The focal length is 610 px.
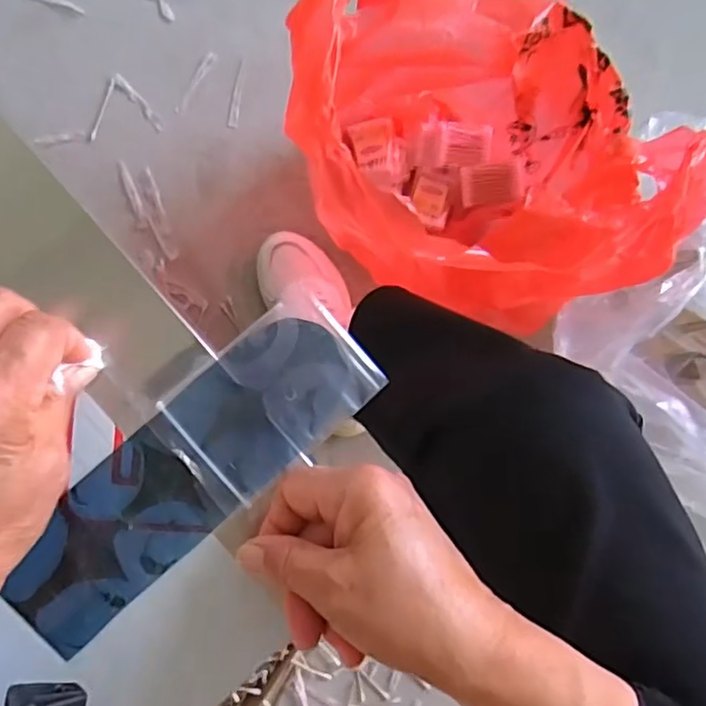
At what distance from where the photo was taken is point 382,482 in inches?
10.51

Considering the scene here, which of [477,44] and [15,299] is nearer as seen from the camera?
[15,299]

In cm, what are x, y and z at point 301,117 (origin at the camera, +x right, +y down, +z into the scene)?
(-4.2, -19.3, 49.8)

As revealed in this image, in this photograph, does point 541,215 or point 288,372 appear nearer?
point 288,372

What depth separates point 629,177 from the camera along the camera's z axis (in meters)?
0.572

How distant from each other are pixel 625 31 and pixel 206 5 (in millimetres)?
546

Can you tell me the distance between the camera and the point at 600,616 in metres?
0.270

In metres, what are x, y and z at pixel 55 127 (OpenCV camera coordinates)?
(-0.357, -0.270, 0.729)

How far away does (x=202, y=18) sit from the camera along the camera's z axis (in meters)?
0.756

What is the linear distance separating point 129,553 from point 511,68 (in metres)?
0.543

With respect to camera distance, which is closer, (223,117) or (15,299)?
(15,299)

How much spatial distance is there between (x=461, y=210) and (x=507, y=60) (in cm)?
21.9

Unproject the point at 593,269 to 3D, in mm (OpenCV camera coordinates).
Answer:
(204, -71, 521)

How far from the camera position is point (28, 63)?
2.367ft

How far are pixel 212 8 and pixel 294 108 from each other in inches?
14.18

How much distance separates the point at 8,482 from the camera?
0.228 meters

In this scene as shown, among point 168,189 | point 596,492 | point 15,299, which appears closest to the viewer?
point 15,299

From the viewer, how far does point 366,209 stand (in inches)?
19.92

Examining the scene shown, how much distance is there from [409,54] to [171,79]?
355 mm

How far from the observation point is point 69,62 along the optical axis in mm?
734

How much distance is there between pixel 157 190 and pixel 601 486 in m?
0.640

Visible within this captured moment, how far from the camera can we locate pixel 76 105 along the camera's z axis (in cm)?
73.5

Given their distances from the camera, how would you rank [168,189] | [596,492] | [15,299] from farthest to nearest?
[168,189]
[596,492]
[15,299]
